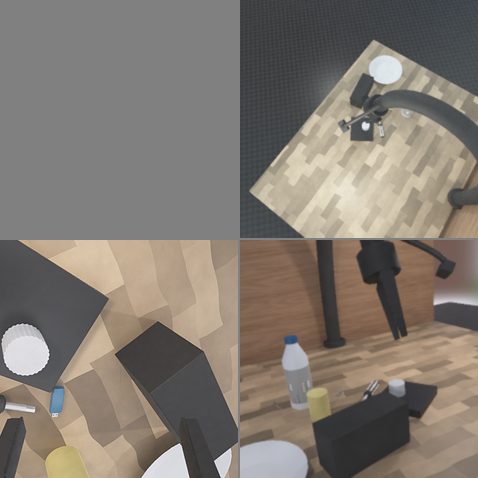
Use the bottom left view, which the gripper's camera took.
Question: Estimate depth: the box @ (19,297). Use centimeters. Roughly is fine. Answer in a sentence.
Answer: Measured from the camera, the box @ (19,297) is 24 cm away.

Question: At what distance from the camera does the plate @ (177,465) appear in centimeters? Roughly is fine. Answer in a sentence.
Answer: Looking through the camera, the plate @ (177,465) is about 47 cm away.

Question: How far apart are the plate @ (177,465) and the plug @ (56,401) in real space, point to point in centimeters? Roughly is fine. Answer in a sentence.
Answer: Measured point to point, the plate @ (177,465) and the plug @ (56,401) are 25 cm apart.

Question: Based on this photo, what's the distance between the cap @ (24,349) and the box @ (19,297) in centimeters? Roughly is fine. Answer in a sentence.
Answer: Between the cap @ (24,349) and the box @ (19,297), the distance is 5 cm.

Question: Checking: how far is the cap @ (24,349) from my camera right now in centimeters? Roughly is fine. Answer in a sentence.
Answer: The cap @ (24,349) is at a depth of 23 cm.

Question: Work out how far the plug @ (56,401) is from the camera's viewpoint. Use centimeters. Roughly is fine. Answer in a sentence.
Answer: The plug @ (56,401) sits 32 cm from the camera.

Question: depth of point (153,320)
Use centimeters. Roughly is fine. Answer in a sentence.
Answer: Seen from the camera, point (153,320) lies at a depth of 33 cm.

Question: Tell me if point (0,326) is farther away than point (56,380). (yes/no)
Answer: no

